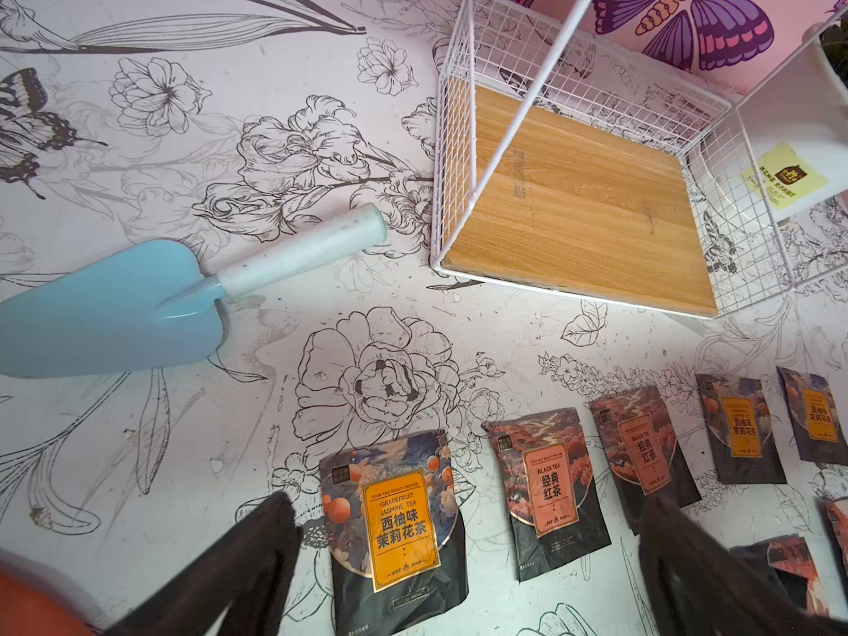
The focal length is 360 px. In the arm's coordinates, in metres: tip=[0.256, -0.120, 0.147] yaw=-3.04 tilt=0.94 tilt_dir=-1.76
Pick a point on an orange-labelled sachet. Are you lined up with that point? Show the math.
Orange-labelled sachet: at (400, 529)
Where the gripper would land if lowered vertically: (389, 497)
Error right in the picture ≈ 0.007 m
Error up in the picture ≈ -0.016 m
Picture right, in the arm's axes = (cos(yaw), sin(yaw)) = (cos(-3.04), sin(-3.04)) = (-0.995, -0.101)
Picture up, in the arm's axes = (-sin(yaw), cos(yaw)) = (0.101, -0.995)
Move = error right × picture right + error up × picture up = 0.007 × (-0.995, -0.101) + (-0.016) × (0.101, -0.995) = (-0.009, 0.015) m
New position = tip + move = (0.256, -0.120) + (-0.009, 0.015) = (0.247, -0.105) m
Length of the move = √((-0.009)² + 0.015²) = 0.017 m
Lined up (within 0.02 m)? 0.017 < 0.02, so yes
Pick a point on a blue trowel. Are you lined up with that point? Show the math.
Blue trowel: at (105, 308)
Where the gripper would land if lowered vertically: (389, 497)
Error right in the picture ≈ -0.156 m
Error up in the picture ≈ 0.086 m
Picture right, in the arm's axes = (cos(yaw), sin(yaw)) = (cos(-3.04), sin(-3.04)) = (-0.995, -0.101)
Picture up, in the arm's axes = (-sin(yaw), cos(yaw)) = (0.101, -0.995)
Move = error right × picture right + error up × picture up = -0.156 × (-0.995, -0.101) + 0.086 × (0.101, -0.995) = (0.164, -0.070) m
New position = tip + move = (0.256, -0.120) + (0.164, -0.070) = (0.420, -0.190) m
Length of the move = √(0.164² + (-0.070)²) = 0.178 m
Lined up (within 0.02 m)? 0.178 ≥ 0.02, so no
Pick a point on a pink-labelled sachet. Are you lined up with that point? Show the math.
Pink-labelled sachet: at (550, 490)
Where the gripper would land if lowered vertically: (389, 497)
Error right in the picture ≈ 0.109 m
Error up in the picture ≈ 0.002 m
Picture right, in the arm's axes = (cos(yaw), sin(yaw)) = (cos(-3.04), sin(-3.04)) = (-0.995, -0.101)
Picture up, in the arm's axes = (-sin(yaw), cos(yaw)) = (0.101, -0.995)
Move = error right × picture right + error up × picture up = 0.109 × (-0.995, -0.101) + 0.002 × (0.101, -0.995) = (-0.108, -0.013) m
New position = tip + move = (0.256, -0.120) + (-0.108, -0.013) = (0.148, -0.133) m
Length of the move = √((-0.108)² + (-0.013)²) = 0.109 m
Lined up (within 0.02 m)? 0.109 ≥ 0.02, so no
